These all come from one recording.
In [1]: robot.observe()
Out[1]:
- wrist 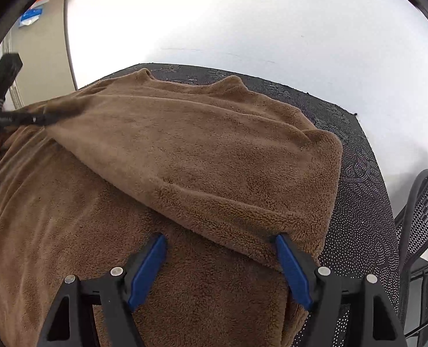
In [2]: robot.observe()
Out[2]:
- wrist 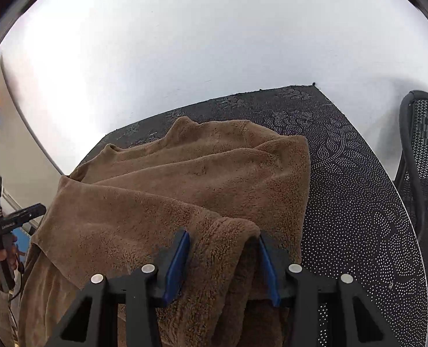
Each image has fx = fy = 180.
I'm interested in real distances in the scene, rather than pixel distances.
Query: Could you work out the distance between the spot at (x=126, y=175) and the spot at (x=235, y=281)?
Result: Approximately 0.228 metres
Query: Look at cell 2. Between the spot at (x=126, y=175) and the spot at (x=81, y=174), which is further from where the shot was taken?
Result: The spot at (x=81, y=174)
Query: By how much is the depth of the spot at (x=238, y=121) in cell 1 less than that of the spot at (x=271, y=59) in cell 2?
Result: 0.194 metres
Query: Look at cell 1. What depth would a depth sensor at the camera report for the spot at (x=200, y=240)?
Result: Approximately 0.112 metres
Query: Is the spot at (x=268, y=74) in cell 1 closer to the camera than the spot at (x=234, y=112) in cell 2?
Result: No
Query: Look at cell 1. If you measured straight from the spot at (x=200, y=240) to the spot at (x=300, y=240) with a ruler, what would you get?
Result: Approximately 0.065 metres
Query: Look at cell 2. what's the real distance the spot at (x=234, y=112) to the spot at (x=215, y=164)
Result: Approximately 0.212 metres
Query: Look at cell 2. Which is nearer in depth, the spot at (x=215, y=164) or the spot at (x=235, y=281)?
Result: The spot at (x=235, y=281)
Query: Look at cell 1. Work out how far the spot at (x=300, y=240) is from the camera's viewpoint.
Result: Approximately 0.099 metres
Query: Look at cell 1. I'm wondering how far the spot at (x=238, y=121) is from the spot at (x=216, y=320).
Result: Approximately 0.185 metres
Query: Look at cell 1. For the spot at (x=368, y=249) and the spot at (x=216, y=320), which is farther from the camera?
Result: The spot at (x=368, y=249)
